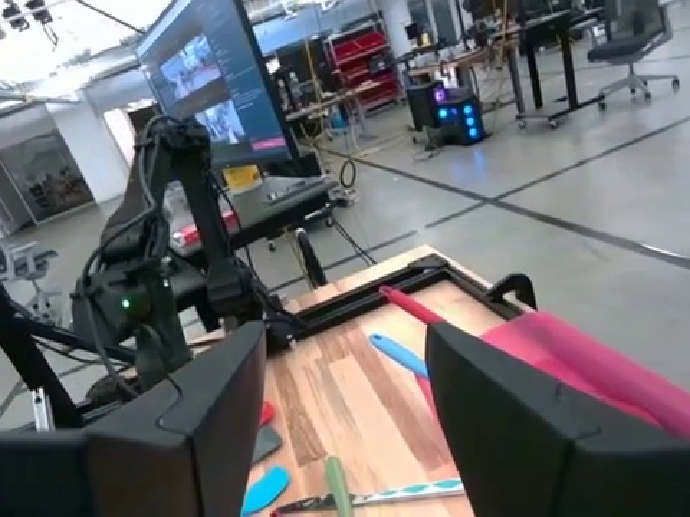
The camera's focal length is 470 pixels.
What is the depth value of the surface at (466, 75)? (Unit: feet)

16.7

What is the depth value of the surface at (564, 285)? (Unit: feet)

7.6

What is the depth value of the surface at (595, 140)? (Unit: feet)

13.0

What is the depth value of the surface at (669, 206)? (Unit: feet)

8.8

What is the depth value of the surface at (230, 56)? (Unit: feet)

3.3

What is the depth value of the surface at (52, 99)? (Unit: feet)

15.6

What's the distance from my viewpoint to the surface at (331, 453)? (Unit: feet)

1.9

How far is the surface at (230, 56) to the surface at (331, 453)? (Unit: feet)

2.7

